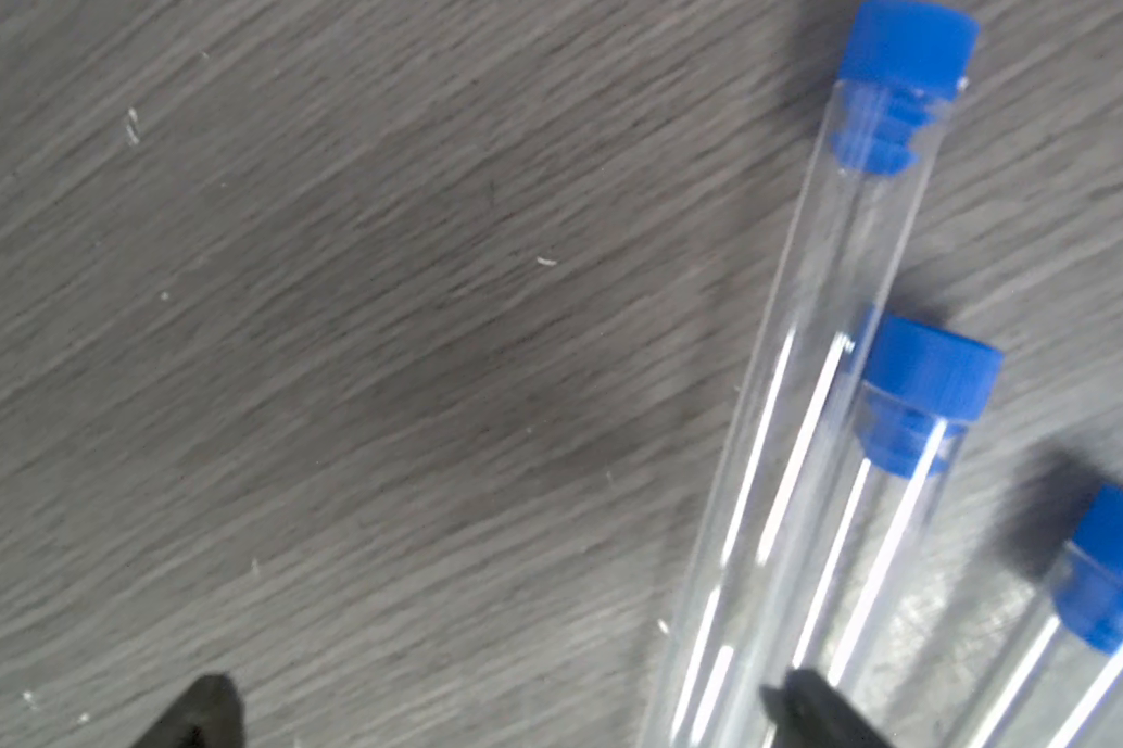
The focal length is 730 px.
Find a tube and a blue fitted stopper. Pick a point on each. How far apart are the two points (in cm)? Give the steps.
Tube: pixel (910, 40), depth ≈ 9.7 cm
Blue fitted stopper: pixel (932, 370), depth ≈ 10.2 cm
Gap in the image plane ≈ 4.2 cm
Depth gap = 10.2 - 9.7 = 0.5 cm
Total distance = √(gap in the image plane² + depth gap²) = √(4.2² + 0.5²) = 4.2 cm
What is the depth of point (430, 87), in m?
0.120
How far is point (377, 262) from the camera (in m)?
0.125
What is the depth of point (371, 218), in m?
0.124
